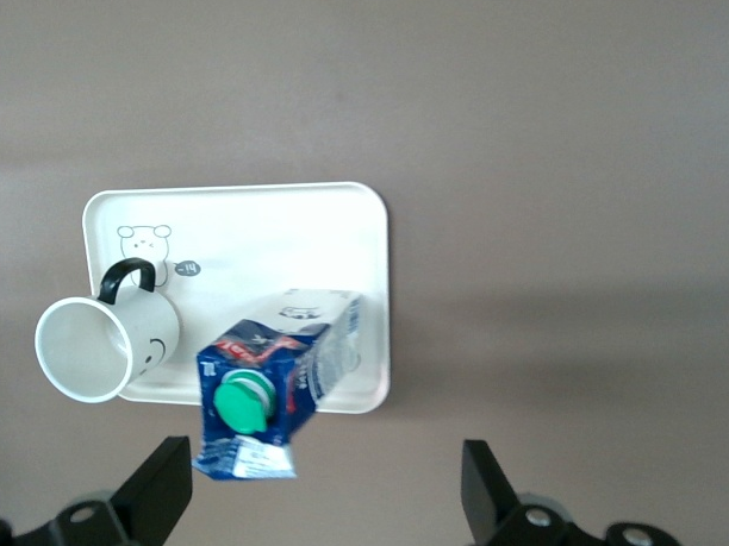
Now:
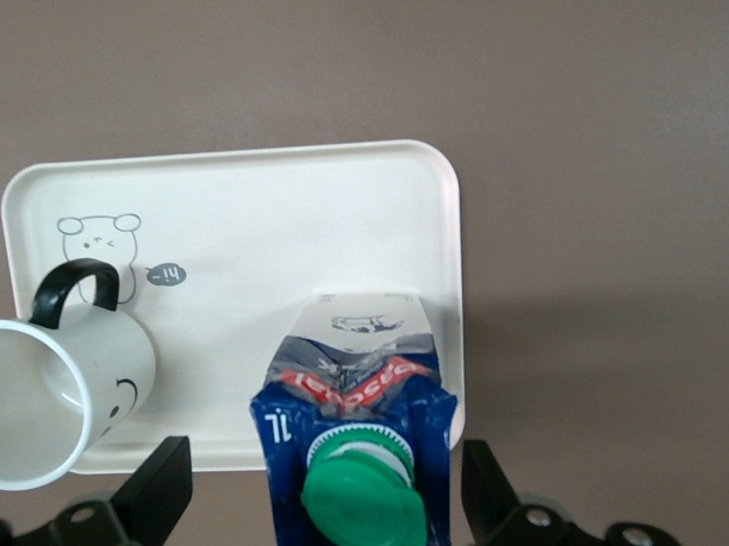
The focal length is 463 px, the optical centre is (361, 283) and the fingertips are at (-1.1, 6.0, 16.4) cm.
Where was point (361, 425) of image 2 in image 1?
[246, 370]
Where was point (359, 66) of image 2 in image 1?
[320, 126]
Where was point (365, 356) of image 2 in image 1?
[280, 337]
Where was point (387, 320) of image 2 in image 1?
[317, 311]
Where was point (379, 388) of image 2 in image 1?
[268, 353]
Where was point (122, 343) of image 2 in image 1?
[155, 314]
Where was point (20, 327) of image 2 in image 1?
[91, 302]
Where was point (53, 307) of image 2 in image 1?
[111, 290]
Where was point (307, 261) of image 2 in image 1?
[283, 263]
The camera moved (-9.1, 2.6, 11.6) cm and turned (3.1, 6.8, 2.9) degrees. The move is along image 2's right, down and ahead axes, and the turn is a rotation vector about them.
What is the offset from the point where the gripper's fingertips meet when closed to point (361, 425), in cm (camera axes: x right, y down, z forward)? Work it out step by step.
Same point in image 1: (246, 370)
Lens distortion: small
Without the rotation = (246, 370) rotated by (-3.1, -6.8, -2.9) degrees = (189, 408)
Disparity in x = 189 - 361 = -172 px
Pixels from centre = 189 - 361 = -172 px
Depth = (focal length · move right - pixels from centre · move ahead) / disparity = (463 · (-9.1) - (-172) · 11.6) / (-172) = (-4213.3 - (-1995.2)) / (-172) = -2218.1 / (-172) = 12.9 cm
Right of the camera = (x - centre x) · depth / focal length = (361 - 361) · 12.9 / 463 = 0.0 cm
Down from the camera = (y - centre y) · depth / focal length = (425 - 283) · 12.9 / 463 = 4.0 cm
Offset = (right, down, depth) - fingertips = (0.0, 4.0, 12.9) - (-1.1, 6.0, 16.4) = (1.1, -2.0, -3.5) cm
Between the fingers? no
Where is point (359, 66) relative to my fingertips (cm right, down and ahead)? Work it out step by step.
Same point in image 1: (320, 126)
Lens distortion: small
Without the rotation = (320, 126) rotated by (-3.1, -6.8, -2.9) degrees = (258, 154)
Disparity in x = 258 - 359 = -101 px
Pixels from centre = 258 - 361 = -103 px
Depth = (focal length · move right - pixels from centre · move ahead) / disparity = (463 · (-9.1) - (-103) · 11.6) / (-101) = (-4213.3 - (-1194.8)) / (-101) = -3018.5 / (-101) = 29.9 cm
Right of the camera ≈ -0.2 cm
Down from the camera ≈ -14.2 cm
Offset = (right, down, depth) - fingertips = (-0.2, -14.2, 29.9) - (-1.1, 6.0, 16.4) = (0.9, -20.2, 13.5) cm
Between the fingers? no
